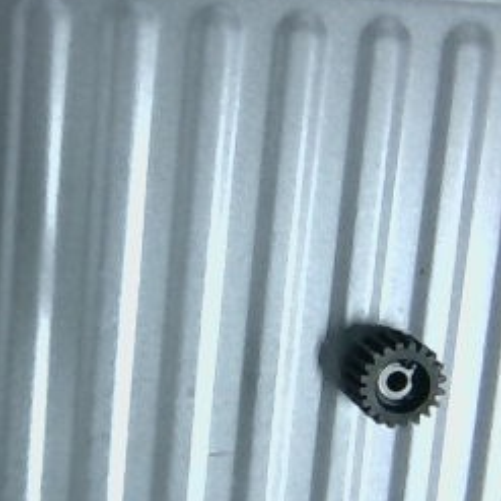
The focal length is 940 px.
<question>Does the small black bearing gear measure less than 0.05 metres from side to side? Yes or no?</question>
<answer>yes</answer>
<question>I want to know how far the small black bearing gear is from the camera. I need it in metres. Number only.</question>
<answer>0.222</answer>
